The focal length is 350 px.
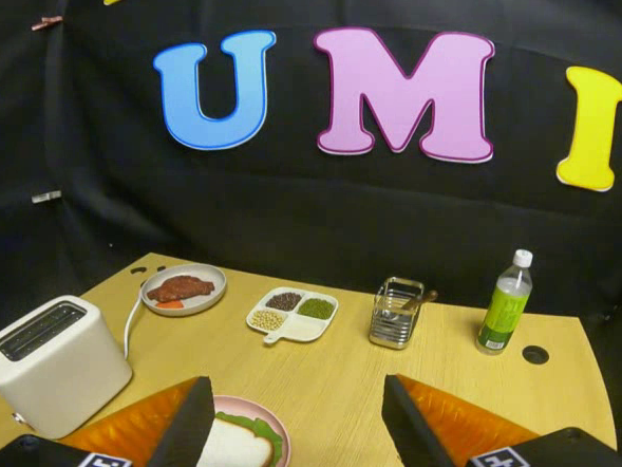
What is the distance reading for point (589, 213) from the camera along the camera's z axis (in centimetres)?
55.8

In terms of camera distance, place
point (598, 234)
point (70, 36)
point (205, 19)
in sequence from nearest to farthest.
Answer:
point (598, 234) → point (205, 19) → point (70, 36)

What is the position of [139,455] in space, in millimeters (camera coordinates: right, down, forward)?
(-52, 77, 74)

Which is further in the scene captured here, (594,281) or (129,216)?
(129,216)

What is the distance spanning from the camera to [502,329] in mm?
492

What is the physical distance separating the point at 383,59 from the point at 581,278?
2.281 feet

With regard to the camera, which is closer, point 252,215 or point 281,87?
point 281,87

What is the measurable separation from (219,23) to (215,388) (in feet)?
2.766

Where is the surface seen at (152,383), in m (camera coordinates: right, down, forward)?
(-0.262, 0.281, 0.479)

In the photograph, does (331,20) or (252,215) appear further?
(252,215)

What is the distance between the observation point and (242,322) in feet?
2.158

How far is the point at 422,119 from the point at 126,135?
2.534 ft

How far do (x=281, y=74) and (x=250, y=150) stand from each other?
8.21 inches

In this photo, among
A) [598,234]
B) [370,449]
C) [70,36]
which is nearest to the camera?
[370,449]

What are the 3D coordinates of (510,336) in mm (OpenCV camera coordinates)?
(346, 198, 501)

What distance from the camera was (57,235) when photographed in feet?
3.073

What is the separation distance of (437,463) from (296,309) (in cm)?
61.7

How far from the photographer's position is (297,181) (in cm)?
75.1

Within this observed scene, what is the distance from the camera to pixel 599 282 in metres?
0.603

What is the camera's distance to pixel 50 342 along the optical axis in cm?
33.3

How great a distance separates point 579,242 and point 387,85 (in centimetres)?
55.7

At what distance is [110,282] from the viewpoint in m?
0.811

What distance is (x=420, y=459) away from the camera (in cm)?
8.7
